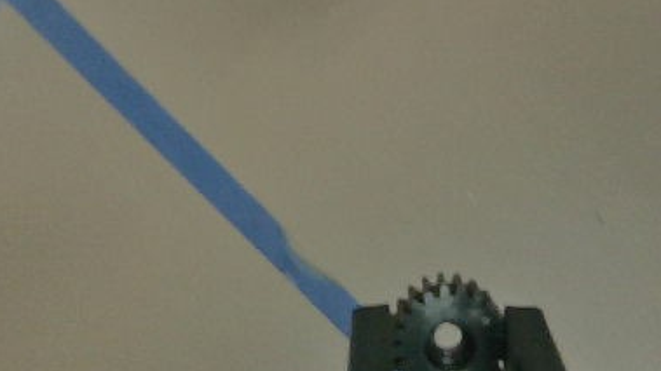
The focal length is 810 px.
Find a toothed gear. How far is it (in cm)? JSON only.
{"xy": [447, 364], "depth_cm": 14.2}
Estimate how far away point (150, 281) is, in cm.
23.7
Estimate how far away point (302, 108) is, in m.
0.23
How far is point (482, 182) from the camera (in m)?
0.24
